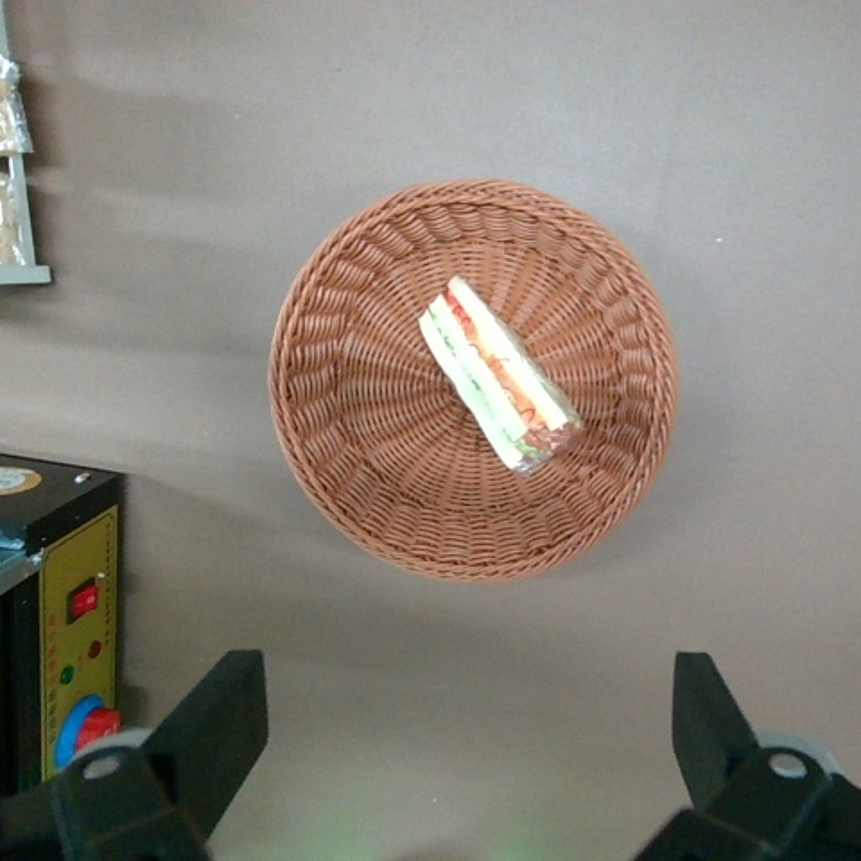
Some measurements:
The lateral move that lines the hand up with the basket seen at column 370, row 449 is 0.110 m to the left.
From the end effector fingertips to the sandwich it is 0.305 m.
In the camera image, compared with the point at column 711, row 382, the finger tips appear lower.
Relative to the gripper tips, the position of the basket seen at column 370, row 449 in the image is higher.
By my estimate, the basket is 0.553 m from the camera.
